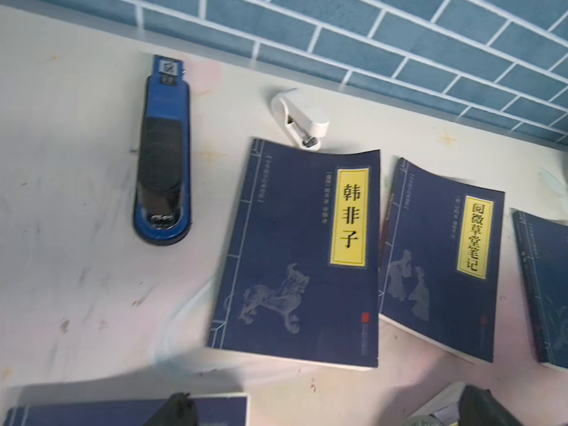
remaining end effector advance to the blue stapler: 14.4 centimetres
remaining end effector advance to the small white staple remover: 25.6 centimetres
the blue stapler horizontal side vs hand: Left
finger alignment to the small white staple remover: 2.8 centimetres to the left, 2.2 centimetres up
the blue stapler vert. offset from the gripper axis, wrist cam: 2.3 centimetres up
